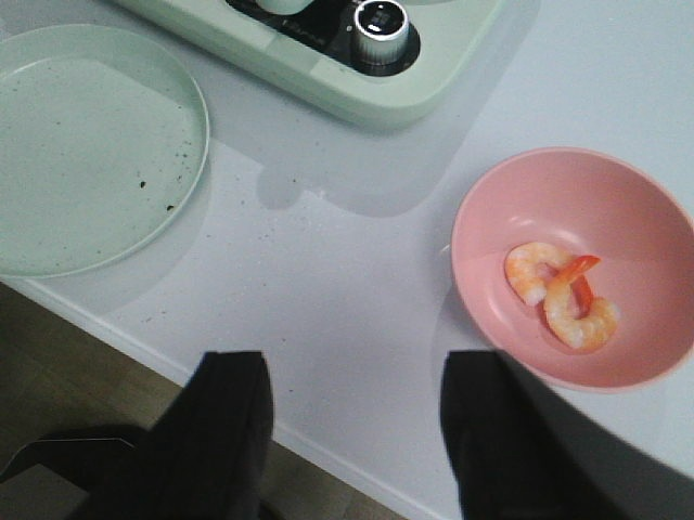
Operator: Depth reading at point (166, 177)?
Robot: ~34.3 centimeters.
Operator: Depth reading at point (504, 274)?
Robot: ~32.2 centimeters.
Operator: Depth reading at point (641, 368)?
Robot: ~26.6 centimeters.
